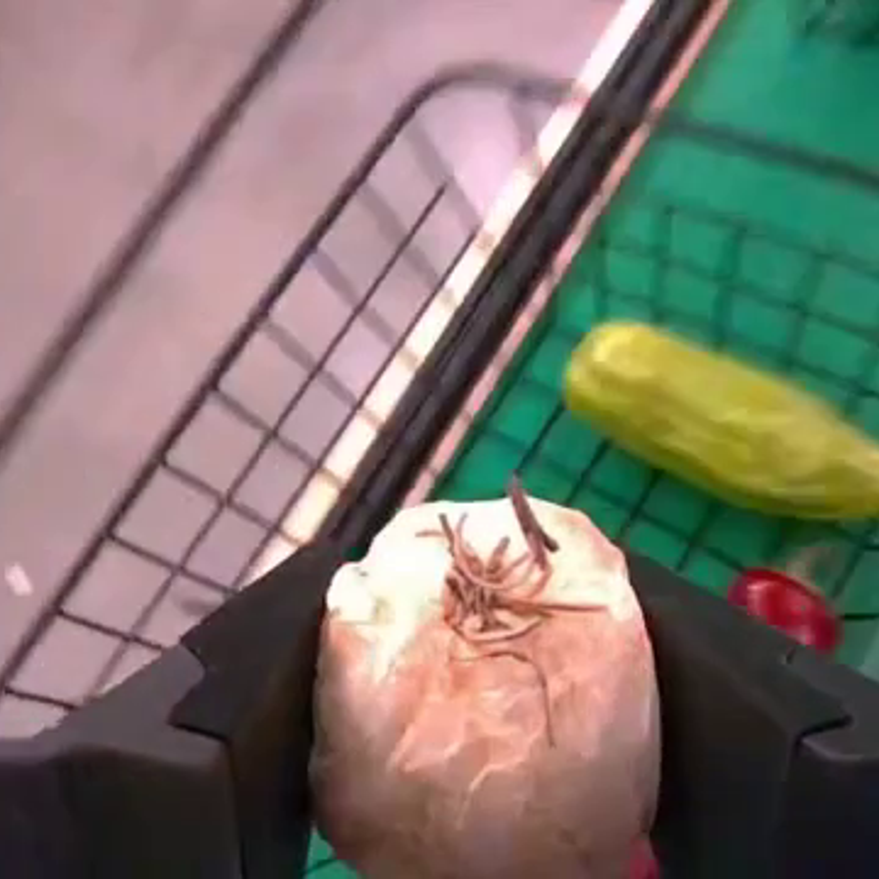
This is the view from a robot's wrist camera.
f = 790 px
To be aimed dead at the root tuft at (487, 582), I should move in my camera view up.
